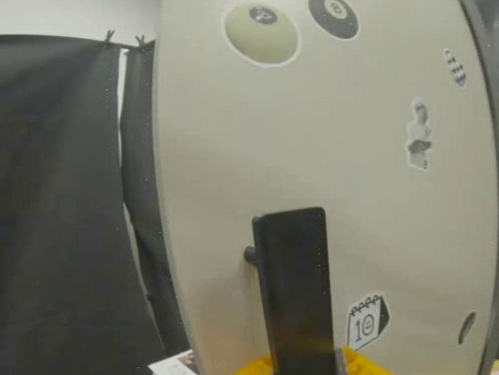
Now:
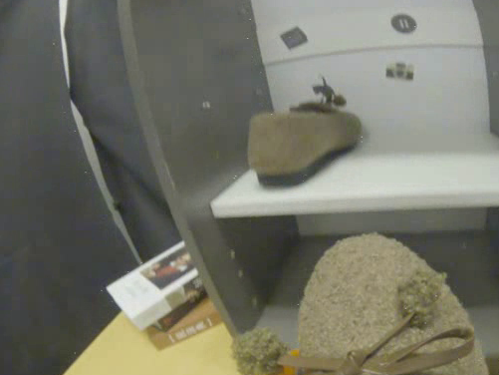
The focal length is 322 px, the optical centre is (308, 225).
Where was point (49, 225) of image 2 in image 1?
[94, 302]
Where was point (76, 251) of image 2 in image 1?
[113, 327]
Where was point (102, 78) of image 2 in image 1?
[152, 188]
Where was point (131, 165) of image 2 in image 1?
[171, 267]
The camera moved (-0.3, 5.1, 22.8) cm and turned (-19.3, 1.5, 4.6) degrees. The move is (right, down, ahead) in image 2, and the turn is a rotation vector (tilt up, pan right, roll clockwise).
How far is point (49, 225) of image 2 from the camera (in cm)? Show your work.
In image 1: (94, 302)
Lens distortion: too large to triangulate
Depth by eye ~ 66.8 cm
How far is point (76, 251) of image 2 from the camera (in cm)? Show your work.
In image 1: (113, 327)
Lens distortion: too large to triangulate
Depth by eye ~ 74.6 cm
